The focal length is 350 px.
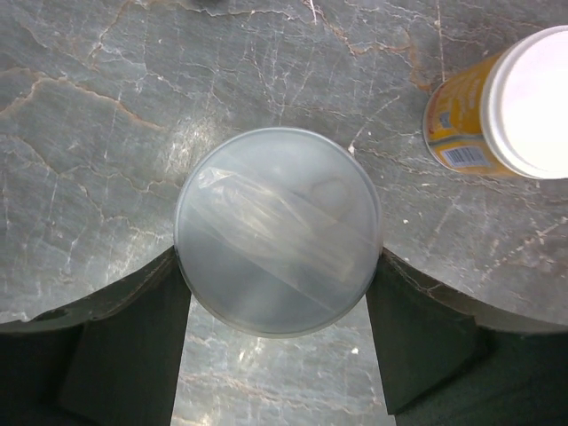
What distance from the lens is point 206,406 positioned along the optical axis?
0.797 feet

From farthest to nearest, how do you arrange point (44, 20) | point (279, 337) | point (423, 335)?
point (44, 20), point (279, 337), point (423, 335)

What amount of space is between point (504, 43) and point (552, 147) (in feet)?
0.338

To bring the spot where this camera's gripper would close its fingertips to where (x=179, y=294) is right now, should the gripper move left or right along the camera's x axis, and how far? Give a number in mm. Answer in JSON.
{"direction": "left", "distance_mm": 35}

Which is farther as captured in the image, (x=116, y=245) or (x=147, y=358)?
(x=116, y=245)

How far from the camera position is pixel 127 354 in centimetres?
8.1

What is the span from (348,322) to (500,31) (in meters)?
0.212

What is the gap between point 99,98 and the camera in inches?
8.39

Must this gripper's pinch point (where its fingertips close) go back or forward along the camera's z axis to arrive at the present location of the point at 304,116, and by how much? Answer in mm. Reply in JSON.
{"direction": "forward", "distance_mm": 70}

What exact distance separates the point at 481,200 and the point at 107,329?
234 millimetres

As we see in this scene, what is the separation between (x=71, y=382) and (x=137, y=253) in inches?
6.93

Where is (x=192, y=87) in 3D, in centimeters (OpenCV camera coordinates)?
(-5.7, -7.9, 21.4)

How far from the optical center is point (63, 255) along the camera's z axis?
0.225 metres

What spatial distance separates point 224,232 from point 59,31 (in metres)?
0.185

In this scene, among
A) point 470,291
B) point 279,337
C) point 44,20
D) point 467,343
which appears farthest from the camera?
point 470,291

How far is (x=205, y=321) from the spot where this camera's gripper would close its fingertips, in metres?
0.114

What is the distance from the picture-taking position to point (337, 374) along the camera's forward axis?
0.798 feet

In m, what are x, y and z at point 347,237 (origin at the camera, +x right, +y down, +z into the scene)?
(0.022, 0.008, 0.120)

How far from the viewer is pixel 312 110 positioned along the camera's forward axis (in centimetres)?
21.9

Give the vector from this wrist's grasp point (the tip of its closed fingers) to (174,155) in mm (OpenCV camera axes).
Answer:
(-68, -54, 70)

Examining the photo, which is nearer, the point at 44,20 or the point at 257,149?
the point at 257,149

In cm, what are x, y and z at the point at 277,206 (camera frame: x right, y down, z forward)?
(-0.2, -0.3, 12.1)

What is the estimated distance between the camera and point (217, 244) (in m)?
0.121

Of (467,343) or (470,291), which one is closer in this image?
(467,343)

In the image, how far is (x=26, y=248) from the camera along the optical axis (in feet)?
0.734

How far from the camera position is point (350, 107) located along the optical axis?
219 mm

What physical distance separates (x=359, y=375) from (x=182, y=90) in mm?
226
